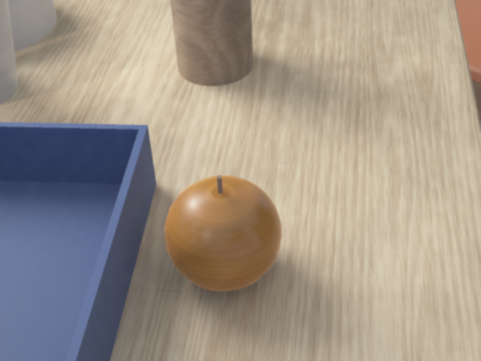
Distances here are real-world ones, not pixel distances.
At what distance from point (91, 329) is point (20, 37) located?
0.334 meters

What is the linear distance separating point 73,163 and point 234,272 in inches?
5.64

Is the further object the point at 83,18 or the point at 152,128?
the point at 83,18

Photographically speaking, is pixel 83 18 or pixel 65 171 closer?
pixel 65 171

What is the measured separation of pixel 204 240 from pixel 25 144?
0.490ft

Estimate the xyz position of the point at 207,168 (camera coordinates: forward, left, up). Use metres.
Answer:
(0.463, 0.021, 0.007)

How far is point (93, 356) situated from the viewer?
326mm

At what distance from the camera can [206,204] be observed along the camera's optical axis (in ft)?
1.168

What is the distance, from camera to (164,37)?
0.592 m

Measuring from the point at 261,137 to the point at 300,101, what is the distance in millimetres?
50

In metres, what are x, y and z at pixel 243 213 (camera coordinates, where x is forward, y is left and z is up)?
(0.354, -0.002, -0.016)

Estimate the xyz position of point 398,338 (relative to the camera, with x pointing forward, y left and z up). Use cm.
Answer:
(35.8, -7.8, -7.8)

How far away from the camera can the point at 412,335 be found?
35.9 centimetres

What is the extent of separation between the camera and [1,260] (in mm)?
405

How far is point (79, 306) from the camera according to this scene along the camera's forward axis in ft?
1.238

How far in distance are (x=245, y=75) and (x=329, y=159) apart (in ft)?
0.373

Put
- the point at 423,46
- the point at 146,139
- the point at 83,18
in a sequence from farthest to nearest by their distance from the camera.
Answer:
the point at 83,18
the point at 423,46
the point at 146,139

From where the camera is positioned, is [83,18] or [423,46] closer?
[423,46]

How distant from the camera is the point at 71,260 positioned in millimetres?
403

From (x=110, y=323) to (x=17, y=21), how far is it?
313 millimetres

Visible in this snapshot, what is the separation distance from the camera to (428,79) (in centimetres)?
53.2

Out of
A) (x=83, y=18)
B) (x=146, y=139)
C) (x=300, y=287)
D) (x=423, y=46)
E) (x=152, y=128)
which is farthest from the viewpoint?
(x=83, y=18)

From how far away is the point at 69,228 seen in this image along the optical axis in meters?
0.422
